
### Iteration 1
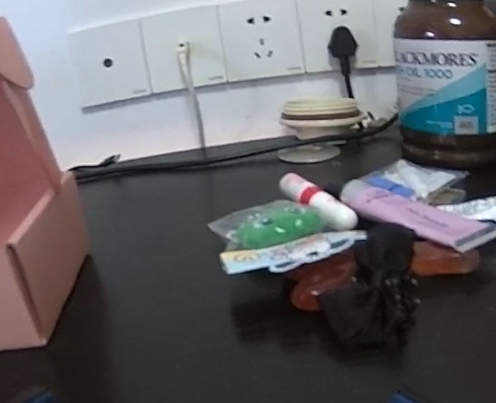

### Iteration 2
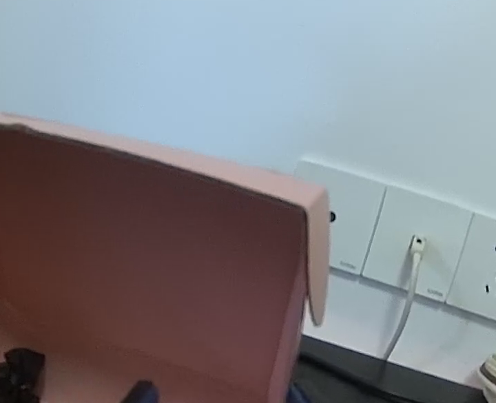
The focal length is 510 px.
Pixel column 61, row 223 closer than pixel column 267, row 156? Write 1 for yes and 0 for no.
1

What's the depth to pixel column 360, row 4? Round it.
around 46 cm

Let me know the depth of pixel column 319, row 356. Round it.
around 43 cm

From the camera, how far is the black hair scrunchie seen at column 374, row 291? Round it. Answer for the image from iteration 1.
around 21 cm

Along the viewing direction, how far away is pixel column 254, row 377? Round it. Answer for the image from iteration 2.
around 23 cm

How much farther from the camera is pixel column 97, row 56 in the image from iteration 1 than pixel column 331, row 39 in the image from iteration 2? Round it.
7 cm

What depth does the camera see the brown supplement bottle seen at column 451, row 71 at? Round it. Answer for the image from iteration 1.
around 37 cm

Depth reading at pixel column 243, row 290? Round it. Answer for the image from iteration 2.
around 21 cm

